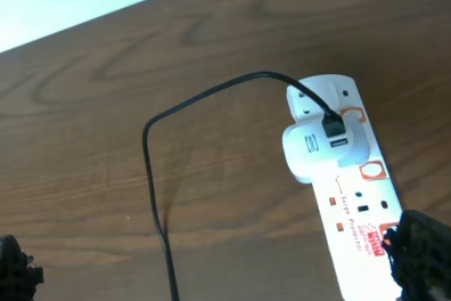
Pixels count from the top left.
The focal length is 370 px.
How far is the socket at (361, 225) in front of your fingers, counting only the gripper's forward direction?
17.4 cm
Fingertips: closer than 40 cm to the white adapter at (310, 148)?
Yep
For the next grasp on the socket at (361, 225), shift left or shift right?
Right
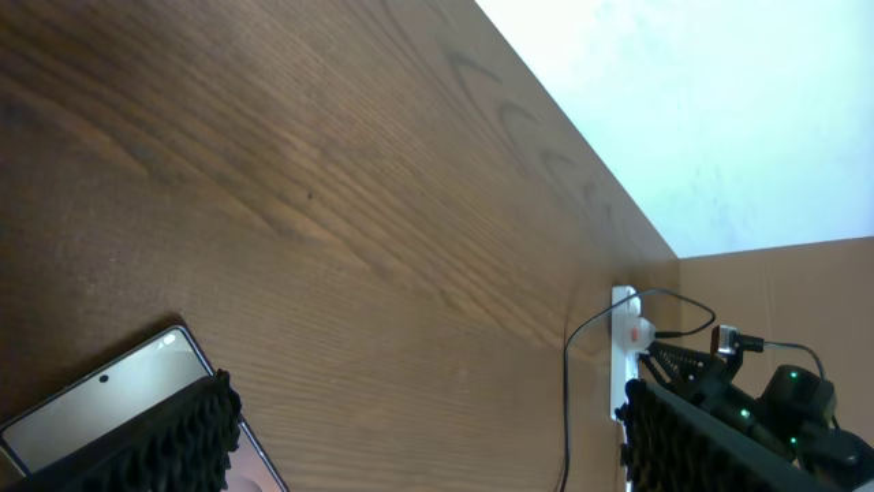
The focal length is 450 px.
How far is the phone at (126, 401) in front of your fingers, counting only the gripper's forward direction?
8.7 cm
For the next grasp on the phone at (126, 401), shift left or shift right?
Left
